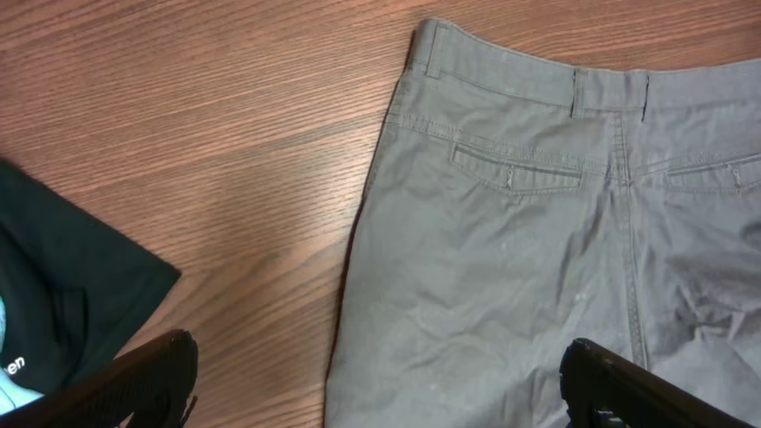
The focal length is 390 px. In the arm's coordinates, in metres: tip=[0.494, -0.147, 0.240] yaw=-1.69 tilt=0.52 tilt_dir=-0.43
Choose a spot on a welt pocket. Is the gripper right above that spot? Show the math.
Welt pocket: at (521, 177)
Where the gripper would land: (331, 263)
Gap right in the picture ≈ 0.178 m
Gap up in the picture ≈ 0.080 m
Picture right, in the arm's axes = (cos(yaw), sin(yaw)) = (cos(-1.69), sin(-1.69)) = (-0.119, -0.993)
Picture up, in the arm's axes = (-sin(yaw), cos(yaw)) = (0.993, -0.119)
Move = gap right * picture right + gap up * picture up = 0.178 * (-0.119, -0.993) + 0.080 * (0.993, -0.119) = (0.058, -0.186) m
New position = tip + move = (0.494, -0.147) + (0.058, -0.186) = (0.552, -0.333) m
Distance to move = sqrt(0.058^2 + (-0.186)^2) = 0.195 m
Lined up (within 0.02 m)? 0.195 >= 0.02, so no
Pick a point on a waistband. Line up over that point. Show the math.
Waistband: at (456, 54)
Where the gripper would land: (331, 263)
Gap right in the picture ≈ 0.112 m
Gap up in the picture ≈ 0.194 m
Picture right, in the arm's axes = (cos(yaw), sin(yaw)) = (cos(-1.69), sin(-1.69)) = (-0.119, -0.993)
Picture up, in the arm's axes = (-sin(yaw), cos(yaw)) = (0.993, -0.119)
Move = gap right * picture right + gap up * picture up = 0.112 * (-0.119, -0.993) + 0.194 * (0.993, -0.119) = (0.179, -0.134) m
New position = tip + move = (0.494, -0.147) + (0.179, -0.134) = (0.673, -0.281) m
Distance to move = sqrt(0.179^2 + (-0.134)^2) = 0.224 m
Lined up to begin with (within 0.02 m)? 0.224 >= 0.02, so no
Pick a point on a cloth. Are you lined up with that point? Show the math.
Cloth: at (559, 225)
Where the gripper would land: (331, 263)
Gap right in the picture ≈ 0.218 m
Gap up in the picture ≈ 0.035 m
Picture right, in the arm's axes = (cos(yaw), sin(yaw)) = (cos(-1.69), sin(-1.69)) = (-0.119, -0.993)
Picture up, in the arm's axes = (-sin(yaw), cos(yaw)) = (0.993, -0.119)
Move = gap right * picture right + gap up * picture up = 0.218 * (-0.119, -0.993) + 0.035 * (0.993, -0.119) = (0.009, -0.221) m
New position = tip + move = (0.494, -0.147) + (0.009, -0.221) = (0.503, -0.368) m
Distance to move = sqrt(0.009^2 + (-0.221)^2) = 0.221 m
Lined up (within 0.02 m)? 0.221 >= 0.02, so no
